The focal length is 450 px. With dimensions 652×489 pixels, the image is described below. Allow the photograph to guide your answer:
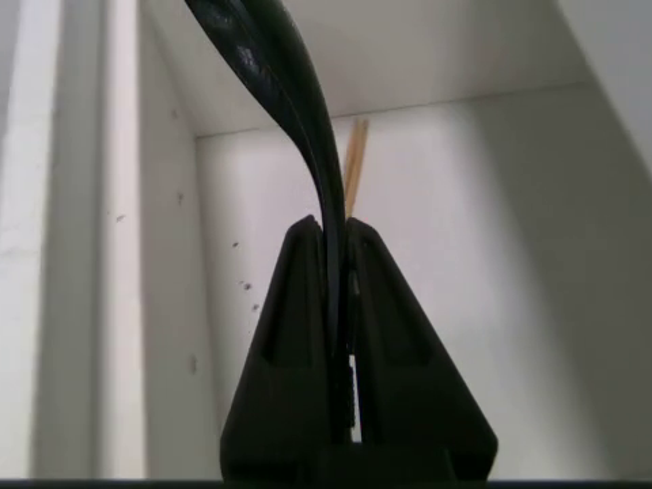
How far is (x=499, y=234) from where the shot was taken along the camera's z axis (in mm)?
314

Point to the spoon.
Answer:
(276,82)

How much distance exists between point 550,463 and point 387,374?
0.790ft

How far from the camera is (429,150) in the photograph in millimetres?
339

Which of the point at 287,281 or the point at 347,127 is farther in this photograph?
the point at 347,127

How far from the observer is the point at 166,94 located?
0.269 metres

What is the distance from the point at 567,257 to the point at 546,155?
0.080 metres

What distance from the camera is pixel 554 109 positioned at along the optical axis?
34.8 cm

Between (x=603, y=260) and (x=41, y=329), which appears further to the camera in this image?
(x=603, y=260)

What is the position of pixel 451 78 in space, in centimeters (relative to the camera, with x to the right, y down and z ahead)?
(9.2, -12.3, 33.0)

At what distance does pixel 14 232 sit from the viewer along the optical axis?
0.436ft

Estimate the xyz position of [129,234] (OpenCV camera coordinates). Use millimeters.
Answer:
(-81, -4, 176)

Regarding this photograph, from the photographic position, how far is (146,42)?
23.3 cm

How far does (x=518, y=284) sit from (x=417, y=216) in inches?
3.17

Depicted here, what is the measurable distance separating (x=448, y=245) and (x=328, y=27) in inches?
6.46

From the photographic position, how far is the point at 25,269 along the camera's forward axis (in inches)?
5.10

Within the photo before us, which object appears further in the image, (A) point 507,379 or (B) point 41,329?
(A) point 507,379

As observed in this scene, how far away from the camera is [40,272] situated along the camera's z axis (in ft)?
0.430
